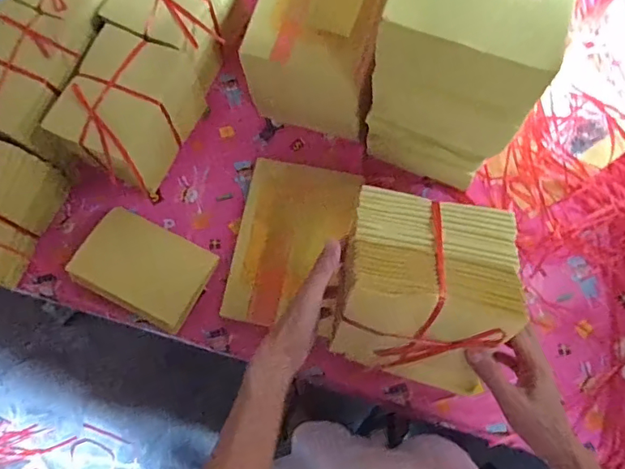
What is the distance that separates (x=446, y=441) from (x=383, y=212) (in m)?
0.364

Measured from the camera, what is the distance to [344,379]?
645 mm

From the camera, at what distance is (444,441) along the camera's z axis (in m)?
0.674

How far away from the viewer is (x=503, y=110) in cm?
50.0

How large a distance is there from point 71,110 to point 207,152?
18.4cm

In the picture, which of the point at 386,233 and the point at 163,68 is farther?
the point at 163,68

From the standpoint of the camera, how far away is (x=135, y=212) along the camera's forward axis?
70.3cm

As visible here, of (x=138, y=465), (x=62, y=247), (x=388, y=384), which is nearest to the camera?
(x=388, y=384)

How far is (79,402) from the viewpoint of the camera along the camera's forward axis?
1.388 metres

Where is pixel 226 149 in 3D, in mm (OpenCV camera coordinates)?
(-125, -125, 743)

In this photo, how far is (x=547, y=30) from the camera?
0.433 m

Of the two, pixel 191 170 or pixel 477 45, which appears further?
pixel 191 170

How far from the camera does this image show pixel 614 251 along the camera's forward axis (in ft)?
2.215

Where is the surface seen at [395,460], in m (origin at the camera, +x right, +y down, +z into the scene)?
(0.096, 0.260, 0.576)

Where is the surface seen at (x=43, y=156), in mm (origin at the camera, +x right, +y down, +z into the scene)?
(-345, -101, 661)

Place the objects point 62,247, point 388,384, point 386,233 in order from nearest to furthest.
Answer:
point 386,233 < point 388,384 < point 62,247

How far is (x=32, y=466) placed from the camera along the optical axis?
52.23 inches

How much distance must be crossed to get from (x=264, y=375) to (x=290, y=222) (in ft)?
0.955

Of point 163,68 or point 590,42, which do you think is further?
point 590,42

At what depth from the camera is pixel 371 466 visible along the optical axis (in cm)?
54.3

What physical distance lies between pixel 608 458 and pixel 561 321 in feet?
0.557

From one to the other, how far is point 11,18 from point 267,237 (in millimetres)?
424

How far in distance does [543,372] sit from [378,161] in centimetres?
37.1
